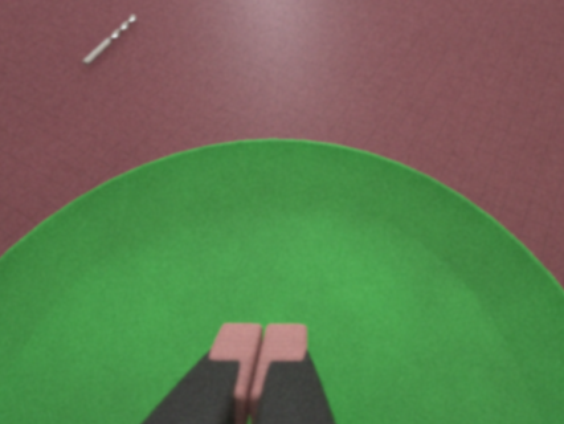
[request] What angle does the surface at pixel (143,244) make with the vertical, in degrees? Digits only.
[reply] 90
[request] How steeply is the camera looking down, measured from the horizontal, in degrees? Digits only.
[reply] 56
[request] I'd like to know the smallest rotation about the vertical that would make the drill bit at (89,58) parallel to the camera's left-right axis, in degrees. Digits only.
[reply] 69
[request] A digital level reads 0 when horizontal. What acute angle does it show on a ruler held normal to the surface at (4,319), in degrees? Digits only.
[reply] 61
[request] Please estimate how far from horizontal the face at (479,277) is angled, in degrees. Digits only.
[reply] 27
